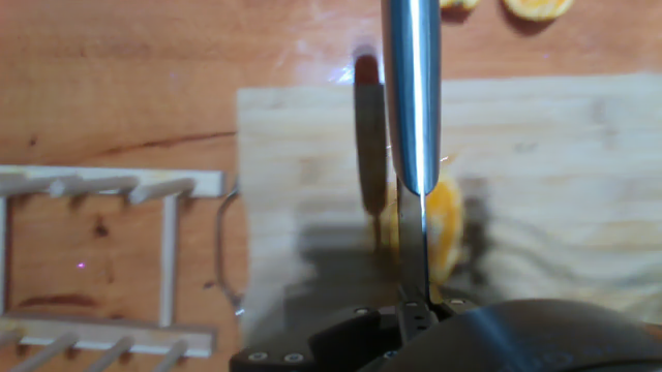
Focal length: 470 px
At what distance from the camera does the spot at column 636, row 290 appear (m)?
0.363
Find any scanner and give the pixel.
No scanner in this image
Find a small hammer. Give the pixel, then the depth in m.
Small hammer not visible
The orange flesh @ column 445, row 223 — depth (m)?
0.328
